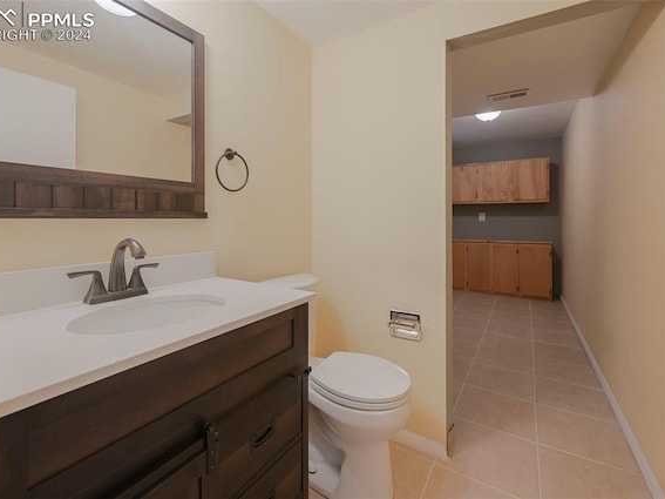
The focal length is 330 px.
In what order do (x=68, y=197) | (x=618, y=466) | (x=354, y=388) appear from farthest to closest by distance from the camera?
(x=618, y=466), (x=354, y=388), (x=68, y=197)

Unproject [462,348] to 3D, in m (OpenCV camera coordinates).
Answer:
(1.17, 0.89, 2.99)

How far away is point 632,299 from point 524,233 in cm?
365

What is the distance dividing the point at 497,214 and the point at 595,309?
9.57 feet

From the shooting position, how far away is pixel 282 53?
1759 mm

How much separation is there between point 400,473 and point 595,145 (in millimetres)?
2766

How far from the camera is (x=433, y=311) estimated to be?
5.42 feet

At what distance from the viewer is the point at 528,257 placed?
15.5 ft

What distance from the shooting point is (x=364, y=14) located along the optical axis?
1.66 metres

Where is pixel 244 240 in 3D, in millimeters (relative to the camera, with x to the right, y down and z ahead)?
(-426, -46, 1564)

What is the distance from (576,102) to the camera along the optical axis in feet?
11.1

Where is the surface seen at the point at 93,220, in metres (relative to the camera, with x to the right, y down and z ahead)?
(-0.77, -0.09, 1.03)

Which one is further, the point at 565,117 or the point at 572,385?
the point at 565,117

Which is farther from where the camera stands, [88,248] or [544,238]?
[544,238]

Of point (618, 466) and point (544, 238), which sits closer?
point (618, 466)

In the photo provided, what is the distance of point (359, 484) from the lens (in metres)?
1.32

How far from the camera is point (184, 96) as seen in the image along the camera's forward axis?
1266 mm

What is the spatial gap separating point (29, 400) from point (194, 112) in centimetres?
112

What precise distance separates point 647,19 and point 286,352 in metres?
2.14

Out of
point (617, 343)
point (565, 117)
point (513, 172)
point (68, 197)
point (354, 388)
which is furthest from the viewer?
point (513, 172)

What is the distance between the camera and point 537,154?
16.2 feet

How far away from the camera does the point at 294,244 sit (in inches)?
74.3

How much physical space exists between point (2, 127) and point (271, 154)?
3.43 ft
